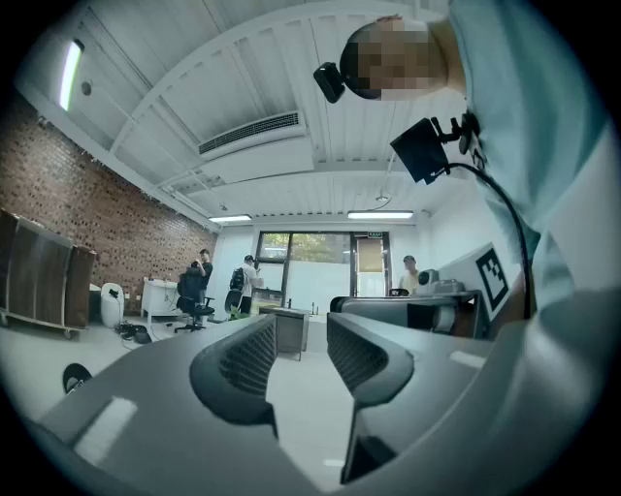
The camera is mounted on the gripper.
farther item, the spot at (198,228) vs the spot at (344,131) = spot at (198,228)
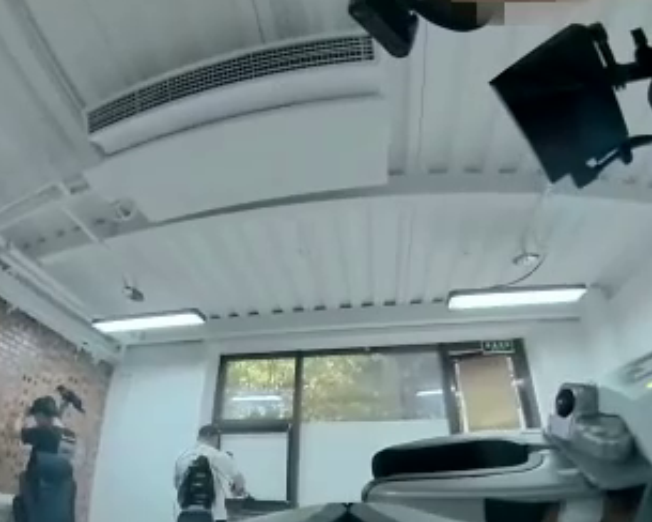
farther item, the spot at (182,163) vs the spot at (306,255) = spot at (306,255)
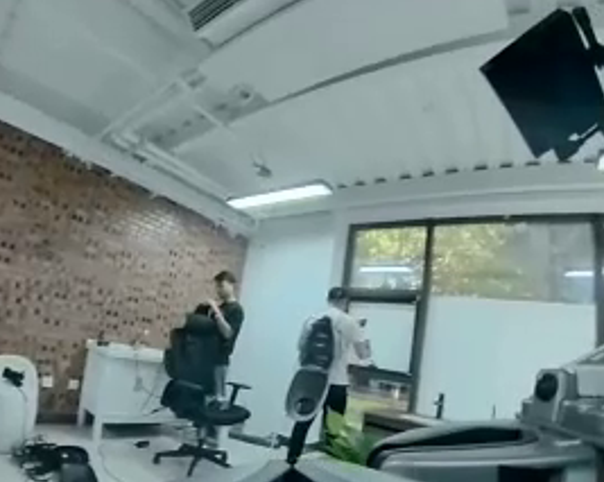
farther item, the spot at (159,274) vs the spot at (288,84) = spot at (159,274)
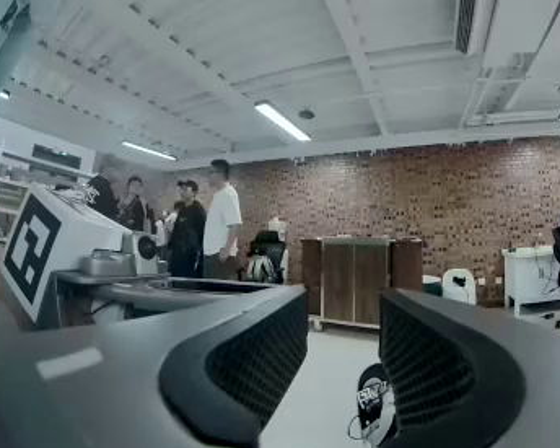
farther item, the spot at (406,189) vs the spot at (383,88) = spot at (406,189)
